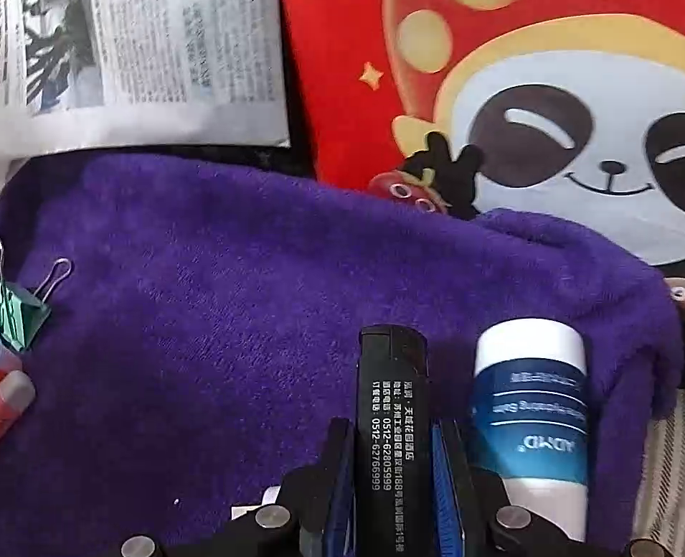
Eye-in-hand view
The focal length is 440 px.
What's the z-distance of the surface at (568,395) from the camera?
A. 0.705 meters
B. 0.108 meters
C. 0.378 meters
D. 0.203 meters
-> B
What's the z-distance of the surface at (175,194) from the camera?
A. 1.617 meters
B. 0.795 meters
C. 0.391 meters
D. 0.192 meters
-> D
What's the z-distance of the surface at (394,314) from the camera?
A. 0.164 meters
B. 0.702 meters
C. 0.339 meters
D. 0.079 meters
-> A
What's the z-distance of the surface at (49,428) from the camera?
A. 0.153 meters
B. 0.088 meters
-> A
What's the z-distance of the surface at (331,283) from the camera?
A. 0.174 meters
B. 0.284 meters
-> A
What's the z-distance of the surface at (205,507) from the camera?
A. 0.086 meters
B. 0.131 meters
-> B
